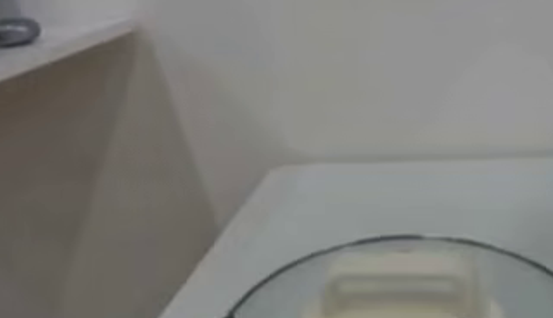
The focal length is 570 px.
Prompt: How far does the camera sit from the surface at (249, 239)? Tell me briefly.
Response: 587 mm from the camera.

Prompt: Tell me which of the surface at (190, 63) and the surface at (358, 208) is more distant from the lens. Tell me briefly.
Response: It's the surface at (190, 63).

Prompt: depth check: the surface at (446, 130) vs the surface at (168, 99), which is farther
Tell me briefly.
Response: The surface at (168, 99) sits farther back.

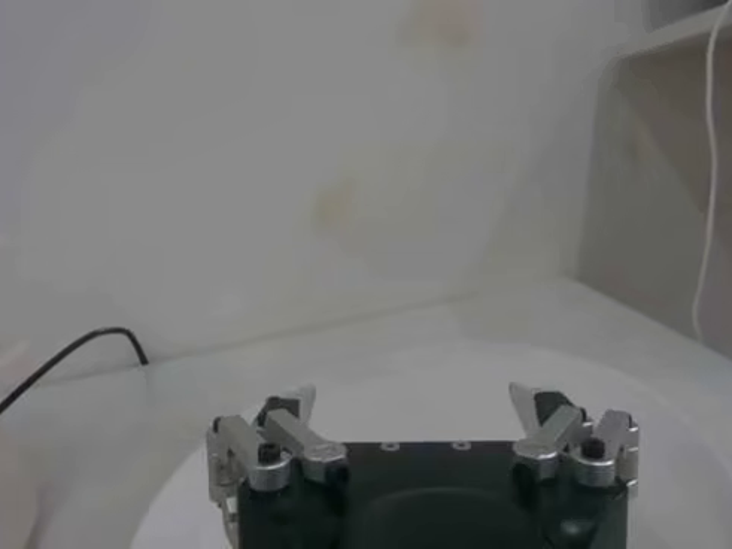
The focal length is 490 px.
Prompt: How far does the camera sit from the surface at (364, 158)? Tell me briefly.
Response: 559 mm from the camera.

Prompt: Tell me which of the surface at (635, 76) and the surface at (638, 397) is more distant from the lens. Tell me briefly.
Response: It's the surface at (635, 76).

